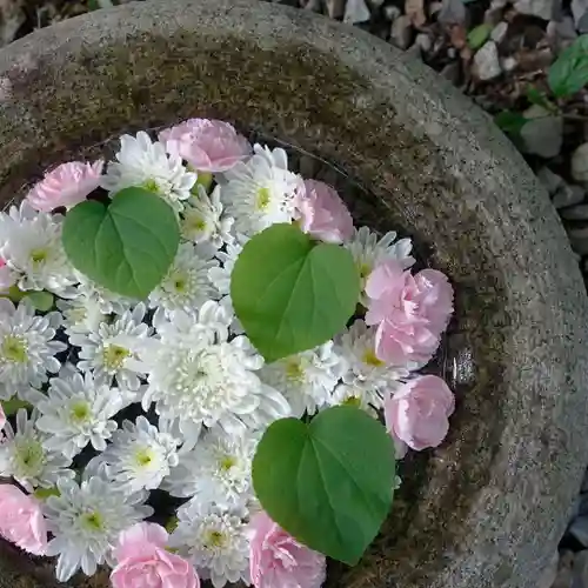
Prompt: How far from the camera would you say the pink carnation at (407, 312) is? Reply in plain English.
Response: The depth of the pink carnation at (407, 312) is 69 cm.

Prompt: How far does the camera sit from the gray stone at (487, 61)? Reply in plain English.
Response: Relative to the camera, the gray stone at (487, 61) sits at a depth of 102 cm.

Prompt: What's the distance from my viewpoint to the green foliage at (327, 480)? Reply in plain English.
Response: The green foliage at (327, 480) appears at a camera distance of 69 cm.

Prompt: How far off is the white chrysanthemum at (208, 380) from whoever took this picture? Reply in plain English.
Response: Along the camera's viewing axis, the white chrysanthemum at (208, 380) is 69 cm out.

Prompt: Distance from the green foliage at (327, 480) to the spot at (114, 114)? Reply in plain English.
Response: The straight-line distance between the spot at (114, 114) and the green foliage at (327, 480) is 24 cm.

Prompt: depth from camera for the spot at (87, 498)
Reply in plain English.
Response: Seen from the camera, the spot at (87, 498) lies at a depth of 71 cm.

Prompt: Can you tell me whether the spot at (114, 114) or the spot at (267, 348) is closer to the camera? Reply in plain English.
Response: Of the spot at (114, 114) and the spot at (267, 348), the shallower in depth is the spot at (267, 348).

